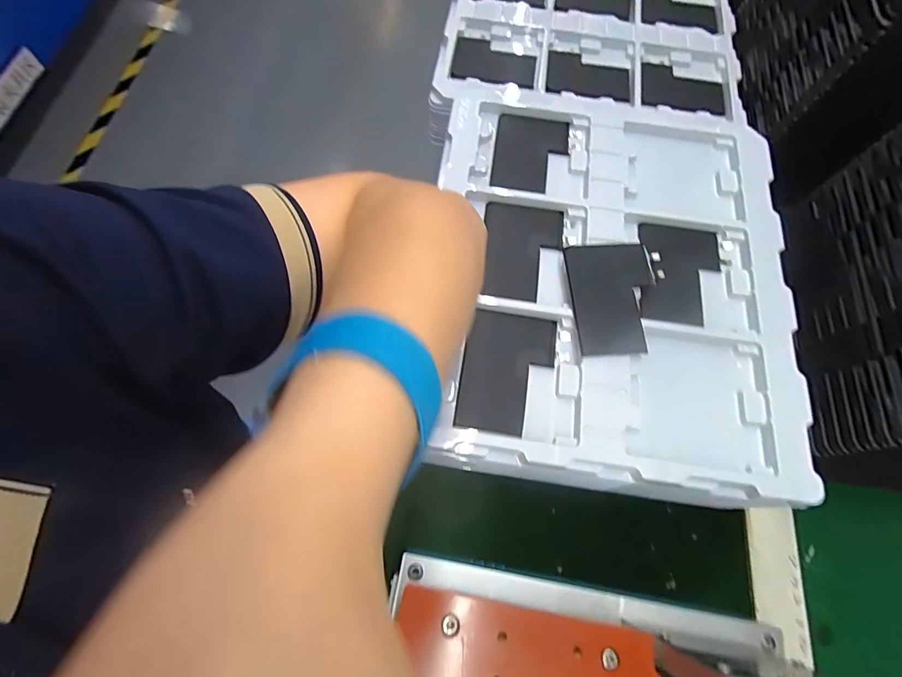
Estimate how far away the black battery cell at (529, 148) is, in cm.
38.1
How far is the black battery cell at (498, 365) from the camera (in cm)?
30.8
